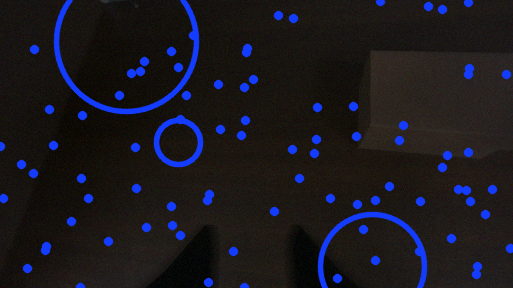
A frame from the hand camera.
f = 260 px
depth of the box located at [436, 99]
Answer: 36.6 cm
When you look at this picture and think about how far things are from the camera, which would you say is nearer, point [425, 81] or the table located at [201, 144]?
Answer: point [425, 81]
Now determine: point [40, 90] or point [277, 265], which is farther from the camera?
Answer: point [40, 90]
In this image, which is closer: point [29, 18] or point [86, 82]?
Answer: point [29, 18]
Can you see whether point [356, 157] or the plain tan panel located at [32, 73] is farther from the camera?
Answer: the plain tan panel located at [32, 73]
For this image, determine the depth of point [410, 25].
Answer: 54.1 cm
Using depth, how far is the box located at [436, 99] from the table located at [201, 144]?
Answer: 40.1 cm
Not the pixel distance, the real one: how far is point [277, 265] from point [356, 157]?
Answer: 22.8 cm
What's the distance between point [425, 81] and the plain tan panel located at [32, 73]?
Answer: 73.3 cm
